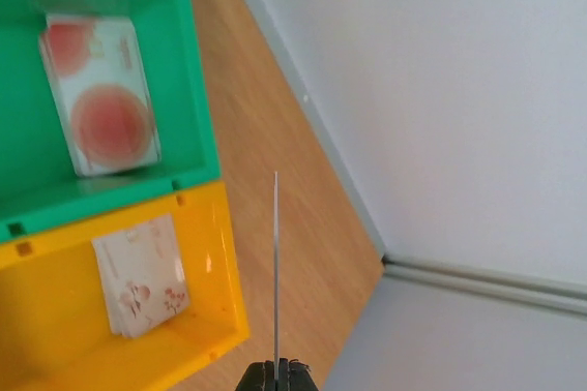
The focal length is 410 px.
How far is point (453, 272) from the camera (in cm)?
55.0
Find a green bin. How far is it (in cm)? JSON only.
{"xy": [69, 213], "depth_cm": 20.5}
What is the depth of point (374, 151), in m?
0.469
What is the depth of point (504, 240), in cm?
46.4
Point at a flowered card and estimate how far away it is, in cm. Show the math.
Location: (142, 276)
Edges: (102, 285), (182, 269)
Apparent size = sqrt((182 - 102)**2 + (285 - 269)**2) = 82 px
Actual size ~ 6.0 cm
Distance from the camera = focal length * actual size / apparent size = 410 * 6.0 / 82 = 30.0 cm
